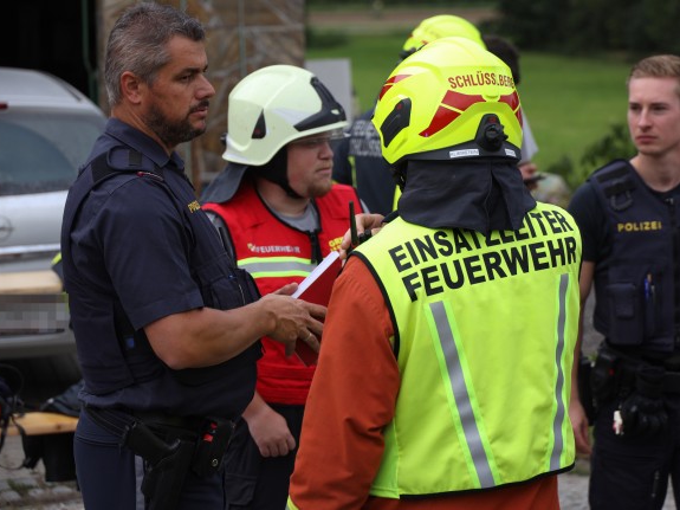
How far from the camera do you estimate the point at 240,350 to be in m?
5.00

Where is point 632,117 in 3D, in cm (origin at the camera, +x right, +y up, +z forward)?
(108, 51, 702)

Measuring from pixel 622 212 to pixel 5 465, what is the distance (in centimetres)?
388

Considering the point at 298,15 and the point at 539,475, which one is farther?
the point at 298,15

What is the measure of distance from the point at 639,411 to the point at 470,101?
2701 mm

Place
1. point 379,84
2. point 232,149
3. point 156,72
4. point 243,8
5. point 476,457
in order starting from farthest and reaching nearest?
1. point 379,84
2. point 243,8
3. point 232,149
4. point 156,72
5. point 476,457

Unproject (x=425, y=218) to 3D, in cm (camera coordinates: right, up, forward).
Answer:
(19, 8, 419)

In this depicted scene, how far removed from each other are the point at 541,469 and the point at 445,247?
1.80 ft

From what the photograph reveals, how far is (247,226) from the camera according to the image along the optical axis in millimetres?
6227

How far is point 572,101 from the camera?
4473 centimetres

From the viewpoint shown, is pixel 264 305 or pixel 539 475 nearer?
pixel 539 475

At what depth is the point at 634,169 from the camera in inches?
271

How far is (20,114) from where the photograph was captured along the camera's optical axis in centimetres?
1190

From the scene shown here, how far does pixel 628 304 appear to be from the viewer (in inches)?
263

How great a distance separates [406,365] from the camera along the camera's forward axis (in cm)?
410

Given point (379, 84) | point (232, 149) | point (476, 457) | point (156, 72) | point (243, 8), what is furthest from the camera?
point (379, 84)

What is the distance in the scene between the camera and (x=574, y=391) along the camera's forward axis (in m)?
6.99

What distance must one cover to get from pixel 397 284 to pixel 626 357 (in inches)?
118

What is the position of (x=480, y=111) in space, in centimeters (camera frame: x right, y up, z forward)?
(31, 32, 420)

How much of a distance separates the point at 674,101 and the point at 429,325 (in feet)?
10.2

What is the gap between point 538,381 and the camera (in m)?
4.25

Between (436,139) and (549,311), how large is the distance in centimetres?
48

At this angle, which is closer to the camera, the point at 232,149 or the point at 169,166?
the point at 169,166
